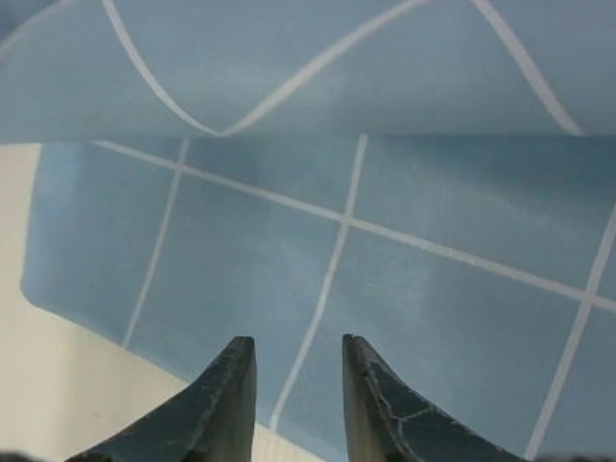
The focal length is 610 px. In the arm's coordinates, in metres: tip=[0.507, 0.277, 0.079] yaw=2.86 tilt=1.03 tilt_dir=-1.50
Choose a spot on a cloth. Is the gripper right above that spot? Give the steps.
Cloth: at (442, 263)
Going straight down, the gripper lands at: (393, 335)
Gap right in the picture: about 0.017 m
Gap up in the picture: about 0.024 m
Picture right, in the arm's axes = (cos(yaw), sin(yaw)) = (cos(2.86), sin(2.86)) = (-0.961, 0.278)
Picture up, in the arm's axes = (-sin(yaw), cos(yaw)) = (-0.278, -0.961)
Move = gap right * picture right + gap up * picture up = 0.017 * (-0.961, 0.278) + 0.024 * (-0.278, -0.961) = (-0.023, -0.018) m
Goal = tip + move = (0.507, 0.277) + (-0.023, -0.018) = (0.484, 0.259) m
Distance to move = sqrt((-0.023)^2 + (-0.018)^2) = 0.029 m
Lined up (within 0.02 m)? 0.029 >= 0.02, so no
